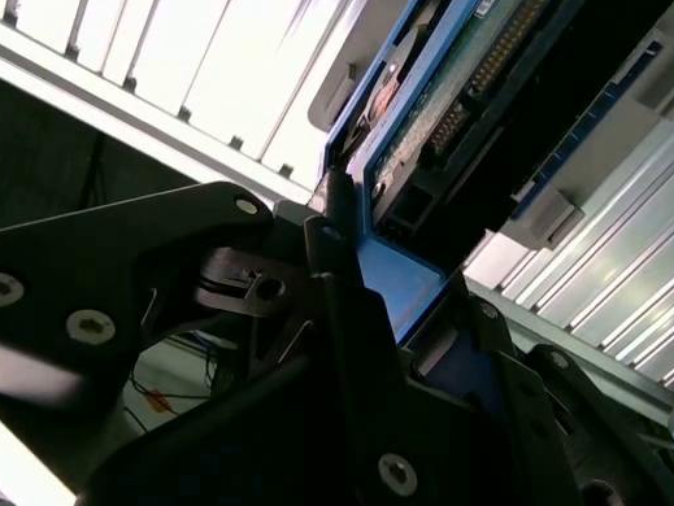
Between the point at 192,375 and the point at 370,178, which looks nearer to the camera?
the point at 370,178

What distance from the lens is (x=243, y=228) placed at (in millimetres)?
104

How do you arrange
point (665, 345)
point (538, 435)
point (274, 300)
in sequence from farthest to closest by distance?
point (665, 345) > point (274, 300) > point (538, 435)

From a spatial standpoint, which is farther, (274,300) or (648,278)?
(648,278)

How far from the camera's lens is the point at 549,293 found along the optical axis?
42.3cm

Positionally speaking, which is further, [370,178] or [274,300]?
[370,178]

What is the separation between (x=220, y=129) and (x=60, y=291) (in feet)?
1.016

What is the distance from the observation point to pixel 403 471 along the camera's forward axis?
0.217 ft

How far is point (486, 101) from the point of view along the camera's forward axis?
0.115 meters

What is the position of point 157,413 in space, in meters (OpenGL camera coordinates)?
(-0.522, -0.467, -1.488)

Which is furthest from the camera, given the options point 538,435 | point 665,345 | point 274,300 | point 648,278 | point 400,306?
point 665,345

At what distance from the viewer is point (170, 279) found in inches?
3.76

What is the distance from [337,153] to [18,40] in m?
0.256

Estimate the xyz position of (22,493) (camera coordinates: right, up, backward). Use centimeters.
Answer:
(-4.2, -3.2, -6.8)

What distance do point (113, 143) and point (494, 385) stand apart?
1290 millimetres

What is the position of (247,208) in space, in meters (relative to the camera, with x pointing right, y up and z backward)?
(-0.019, 0.009, -0.110)

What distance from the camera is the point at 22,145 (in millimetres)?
1244

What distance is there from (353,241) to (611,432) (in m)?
0.068

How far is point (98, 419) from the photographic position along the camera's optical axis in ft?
0.229

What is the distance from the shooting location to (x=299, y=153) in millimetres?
371

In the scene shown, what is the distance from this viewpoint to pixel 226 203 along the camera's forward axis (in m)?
0.107

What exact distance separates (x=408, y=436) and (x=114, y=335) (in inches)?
1.68

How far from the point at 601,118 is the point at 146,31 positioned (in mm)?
294
